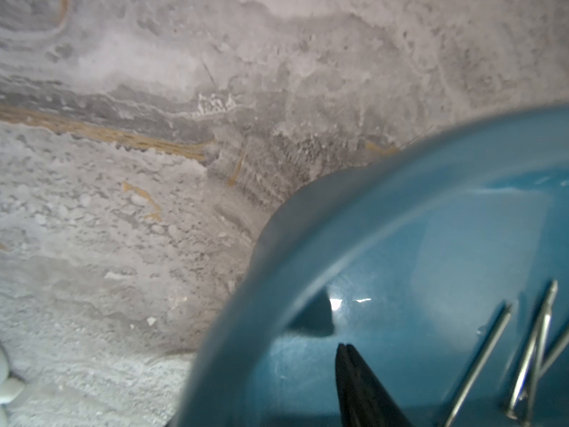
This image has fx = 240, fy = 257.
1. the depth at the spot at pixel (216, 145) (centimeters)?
8.2 cm
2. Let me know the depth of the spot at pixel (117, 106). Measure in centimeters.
7.5 cm
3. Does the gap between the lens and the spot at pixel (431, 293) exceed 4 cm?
Yes
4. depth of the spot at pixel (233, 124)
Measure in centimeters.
8.1 cm
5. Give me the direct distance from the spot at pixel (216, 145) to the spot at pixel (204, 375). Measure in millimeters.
69 mm
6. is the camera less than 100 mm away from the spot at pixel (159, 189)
Yes
